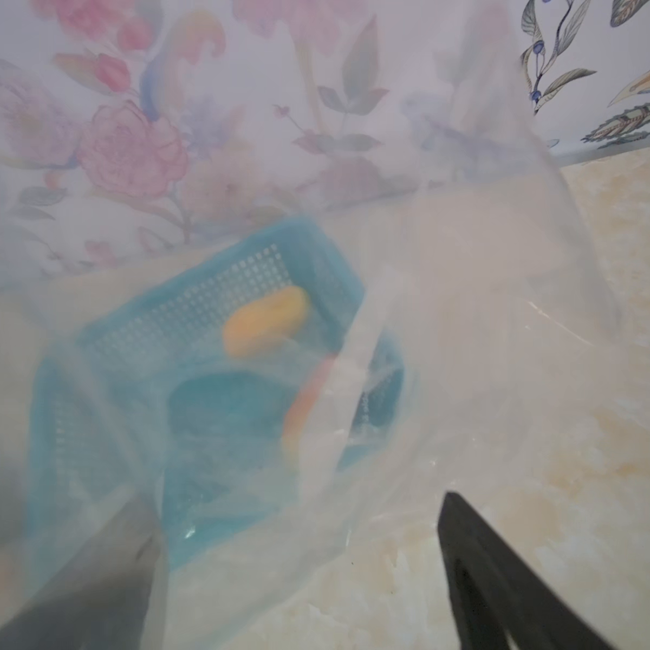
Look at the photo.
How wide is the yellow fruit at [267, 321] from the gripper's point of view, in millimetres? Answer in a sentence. The yellow fruit at [267, 321] is approximately 61 mm in width.
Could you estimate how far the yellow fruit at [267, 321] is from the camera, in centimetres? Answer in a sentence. The range from the camera to the yellow fruit at [267, 321] is 45.2 cm.
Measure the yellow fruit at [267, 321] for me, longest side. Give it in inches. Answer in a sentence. In real life, the yellow fruit at [267, 321] is about 4.6 in long.
